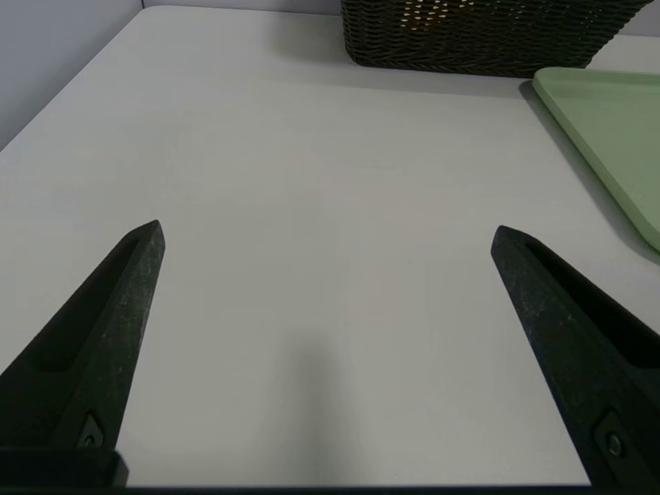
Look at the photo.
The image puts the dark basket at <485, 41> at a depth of 0.42 m.
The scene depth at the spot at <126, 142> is 0.32 m.
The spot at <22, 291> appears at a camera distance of 0.21 m.
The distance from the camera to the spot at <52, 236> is 0.24 m.
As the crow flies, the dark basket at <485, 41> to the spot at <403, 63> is 0.07 m.
